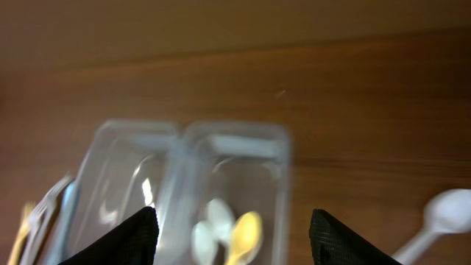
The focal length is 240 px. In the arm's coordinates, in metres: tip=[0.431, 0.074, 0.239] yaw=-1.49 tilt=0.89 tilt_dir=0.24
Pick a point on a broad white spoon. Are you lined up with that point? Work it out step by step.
Broad white spoon: at (447, 218)
Spot straight below the gripper: (270, 238)
Offset right in the picture: about 0.211 m
Offset up in the picture: about 0.022 m
Picture right, in the arm's axes = (cos(yaw), sin(yaw)) = (cos(-1.49), sin(-1.49)) = (0.081, -0.997)
Picture up, in the arm's axes = (-sin(yaw), cos(yaw)) = (0.997, 0.081)
Move = offset right * picture right + offset up * picture up = 0.211 * (0.081, -0.997) + 0.022 * (0.997, 0.081) = (0.039, -0.209) m
Target = tip + move = (0.431, 0.074) + (0.039, -0.209) = (0.470, -0.135) m
Length of the move = sqrt(0.039^2 + (-0.209)^2) = 0.213 m
Lined up (within 0.02 m)? 0.213 >= 0.02, so no
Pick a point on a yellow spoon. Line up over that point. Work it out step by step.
Yellow spoon: at (246, 238)
Spot straight below the gripper: (270, 238)
Offset right in the picture: about -0.029 m
Offset up in the picture: about -0.002 m
Picture right, in the arm's axes = (cos(yaw), sin(yaw)) = (cos(-1.49), sin(-1.49)) = (0.081, -0.997)
Picture up, in the arm's axes = (-sin(yaw), cos(yaw)) = (0.997, 0.081)
Move = offset right * picture right + offset up * picture up = -0.029 * (0.081, -0.997) + (-0.002) * (0.997, 0.081) = (-0.004, 0.029) m
Target = tip + move = (0.431, 0.074) + (-0.004, 0.029) = (0.427, 0.103) m
Length of the move = sqrt((-0.004)^2 + 0.029^2) = 0.029 m
Lined up before moving (within 0.02 m)? 0.029 >= 0.02, so no
